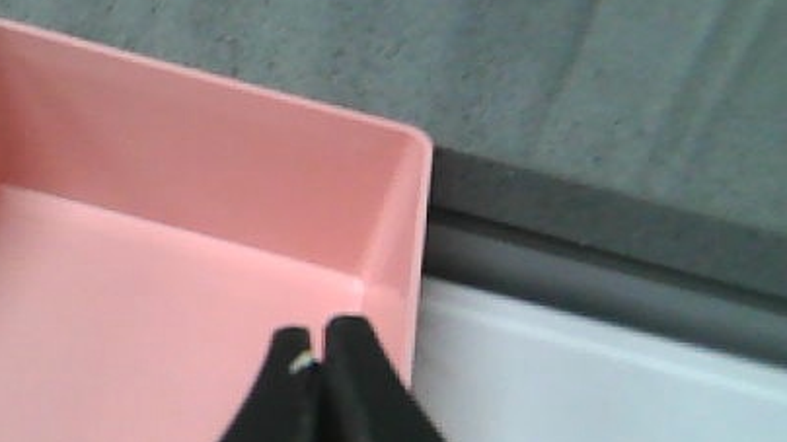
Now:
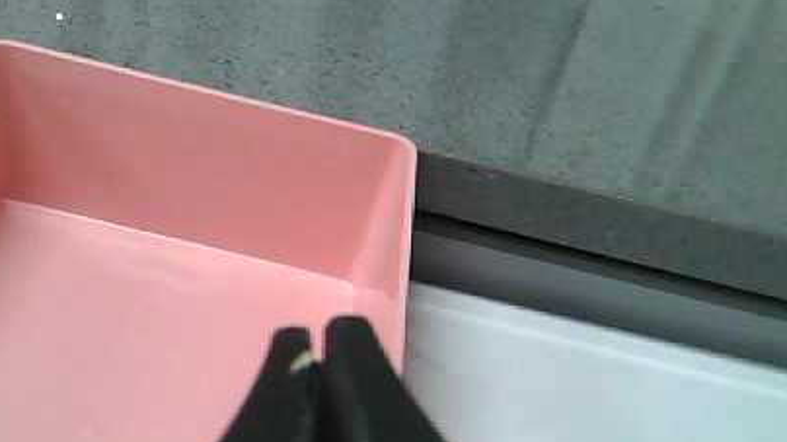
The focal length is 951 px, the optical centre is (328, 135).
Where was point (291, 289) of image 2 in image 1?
[296, 286]
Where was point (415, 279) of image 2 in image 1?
[431, 276]
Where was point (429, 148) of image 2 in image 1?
[446, 142]
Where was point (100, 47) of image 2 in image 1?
[99, 25]
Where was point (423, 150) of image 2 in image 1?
[440, 145]
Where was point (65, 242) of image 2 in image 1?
[62, 231]
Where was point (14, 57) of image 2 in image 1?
[6, 39]
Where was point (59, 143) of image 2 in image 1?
[55, 129]
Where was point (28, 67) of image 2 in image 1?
[21, 49]
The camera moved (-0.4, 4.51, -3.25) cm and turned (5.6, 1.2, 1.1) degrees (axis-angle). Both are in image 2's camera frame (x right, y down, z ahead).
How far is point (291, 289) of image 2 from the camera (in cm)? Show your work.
Match in image 1: (296, 286)
Lens distortion: small
Without the rotation = (296, 286) rotated by (-5.6, -1.2, -1.1) degrees = (279, 384)
Disparity in y = 384 - 289 = 95 px
Pixels from centre = 384 - 135 = 249 px
Depth = (focal length · move down - pixels from centre · move ahead) / disparity = (951 · 4.51 - 249 · (-3.25)) / 95 = (4289.01 - (-809.25)) / 95 = 5098.26 / 95 = 53.7 cm
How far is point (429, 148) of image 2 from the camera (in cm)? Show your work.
Match in image 1: (446, 142)
Lens distortion: small
Without the rotation = (446, 142) rotated by (-5.6, -1.2, -1.1) degrees = (427, 233)
Disparity in y = 233 - 148 = 85 px
Pixels from centre = 233 - 135 = 98 px
Depth = (focal length · move down - pixels from centre · move ahead) / disparity = (951 · 4.51 - 98 · (-3.25)) / 85 = (4289.01 - (-318.5)) / 85 = 4607.51 / 85 = 54.2 cm
